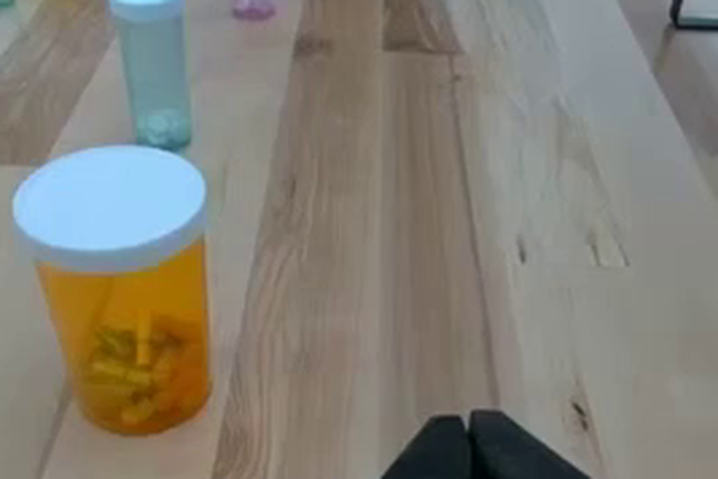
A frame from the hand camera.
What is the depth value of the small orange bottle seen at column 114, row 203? 20.6 cm.
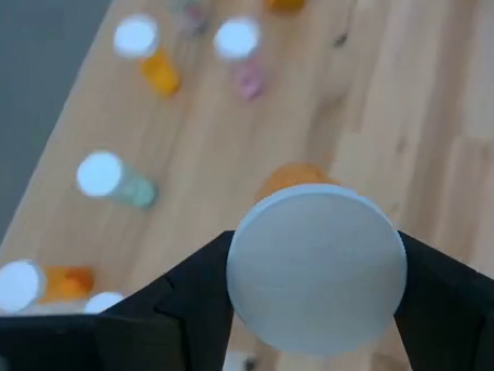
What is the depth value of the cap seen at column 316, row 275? 8.5 cm.
